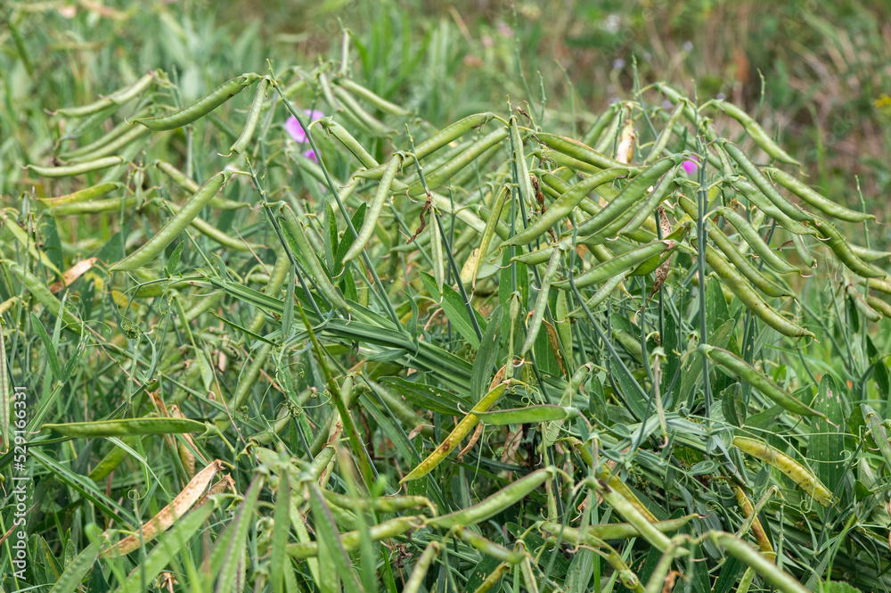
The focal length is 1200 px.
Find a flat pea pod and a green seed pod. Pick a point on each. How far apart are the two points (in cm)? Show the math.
Flat pea pod: at (126, 428), depth ≈ 61.6 cm
Green seed pod: at (200, 105), depth ≈ 61.6 cm
Difference across the image ≈ 16.9 cm
Depth difference = 61.6 - 61.6 = 0.0 cm
Distance = √(difference across the image² + depth difference²) = √(16.9² + 0.0²) = 16.9 cm
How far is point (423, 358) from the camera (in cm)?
68.2
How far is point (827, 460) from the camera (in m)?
0.672
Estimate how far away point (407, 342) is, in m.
0.663
